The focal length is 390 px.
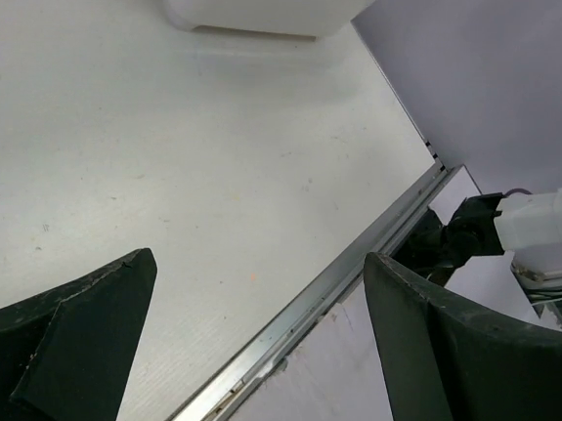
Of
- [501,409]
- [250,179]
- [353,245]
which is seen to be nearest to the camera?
[501,409]

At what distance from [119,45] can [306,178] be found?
0.28 meters

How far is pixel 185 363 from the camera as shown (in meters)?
0.36

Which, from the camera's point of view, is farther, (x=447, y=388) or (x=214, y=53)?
(x=214, y=53)

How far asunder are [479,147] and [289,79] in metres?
0.43

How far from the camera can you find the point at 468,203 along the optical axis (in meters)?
0.55

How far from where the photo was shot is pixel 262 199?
0.48 meters

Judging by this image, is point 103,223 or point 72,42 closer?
point 103,223

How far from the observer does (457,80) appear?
739 mm

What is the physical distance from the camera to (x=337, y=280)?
0.51m

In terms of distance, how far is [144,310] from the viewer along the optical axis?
140 millimetres

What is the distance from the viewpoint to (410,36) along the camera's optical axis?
752 millimetres

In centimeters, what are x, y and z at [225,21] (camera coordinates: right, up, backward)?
(-7.3, 24.7, -49.9)

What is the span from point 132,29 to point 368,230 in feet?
1.36

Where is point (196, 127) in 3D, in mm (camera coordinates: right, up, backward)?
(-101, 99, -458)

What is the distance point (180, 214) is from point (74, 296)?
321 mm

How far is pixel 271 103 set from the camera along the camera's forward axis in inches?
21.47

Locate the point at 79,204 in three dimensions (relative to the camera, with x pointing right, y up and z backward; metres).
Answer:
(-0.189, 0.006, -0.354)

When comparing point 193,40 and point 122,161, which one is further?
point 193,40

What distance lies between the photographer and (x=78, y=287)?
101mm

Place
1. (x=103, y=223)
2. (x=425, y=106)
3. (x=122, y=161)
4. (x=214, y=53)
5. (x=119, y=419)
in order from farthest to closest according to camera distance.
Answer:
(x=425, y=106) > (x=214, y=53) > (x=122, y=161) > (x=103, y=223) > (x=119, y=419)

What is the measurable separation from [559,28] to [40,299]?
79.0 cm

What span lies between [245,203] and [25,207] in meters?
0.23
